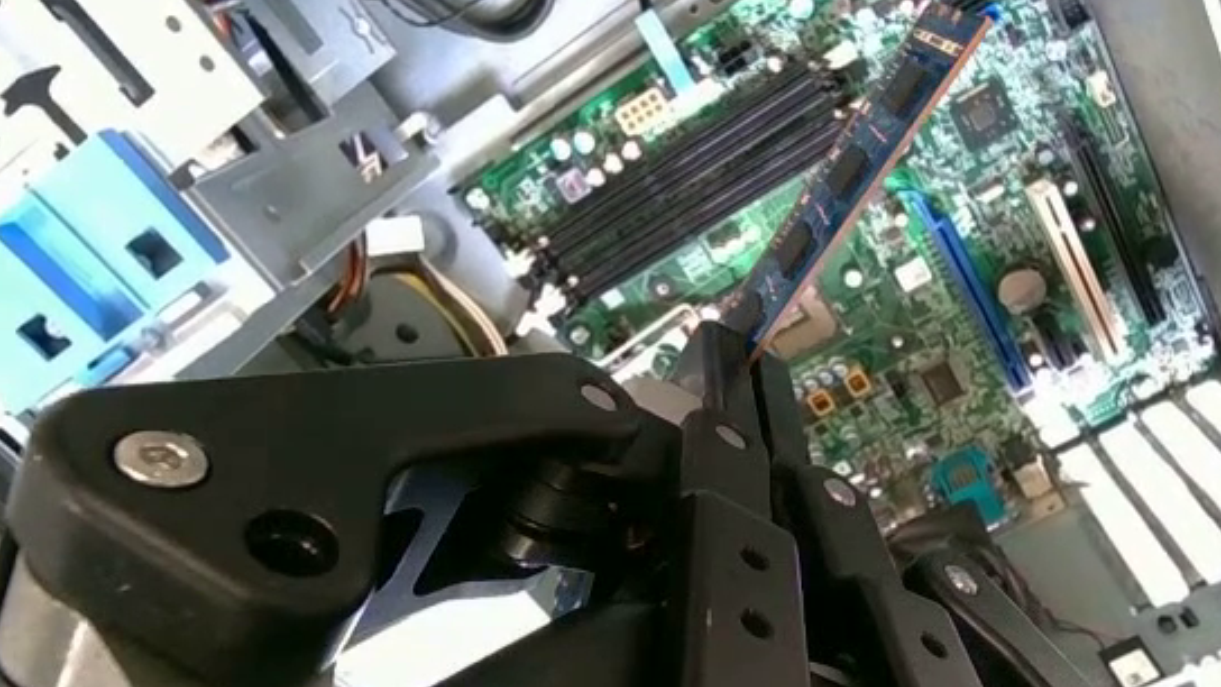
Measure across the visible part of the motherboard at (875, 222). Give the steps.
Physical span ≈ 23.8 cm
Endpoints: (728, 9), (1045, 469)
Span in pixels = √((1045 − 728)² + (469 − 9)²) = 559 px
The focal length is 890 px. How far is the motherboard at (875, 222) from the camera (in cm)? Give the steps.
Depth = focal length × physical span ÷ span in pixels = 890 × 23.8 ÷ 559 = 37.9 cm
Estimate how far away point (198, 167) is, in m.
0.24
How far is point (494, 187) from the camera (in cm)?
36.5
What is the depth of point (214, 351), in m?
0.27
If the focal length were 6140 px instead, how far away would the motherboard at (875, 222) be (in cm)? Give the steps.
Depth = focal length × physical span ÷ span in pixels = 6140 × 23.8 ÷ 559 = 261.4 cm
